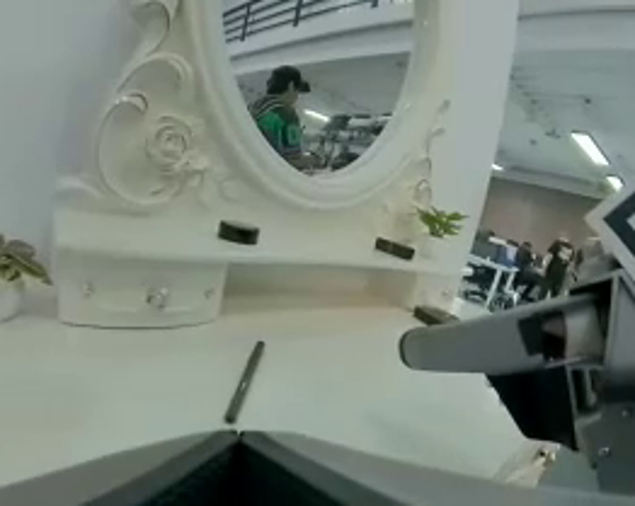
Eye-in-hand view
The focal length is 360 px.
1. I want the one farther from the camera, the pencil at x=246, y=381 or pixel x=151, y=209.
pixel x=151, y=209
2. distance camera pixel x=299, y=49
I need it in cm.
Roughly 422.7 cm.
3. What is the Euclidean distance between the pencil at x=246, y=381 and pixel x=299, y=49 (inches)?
Roughly 186.1 in in a straight line.
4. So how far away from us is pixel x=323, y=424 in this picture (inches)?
That's 11.0 in.
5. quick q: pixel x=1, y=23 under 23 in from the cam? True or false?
true
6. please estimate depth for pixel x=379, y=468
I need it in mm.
Roughly 86 mm from the viewpoint.
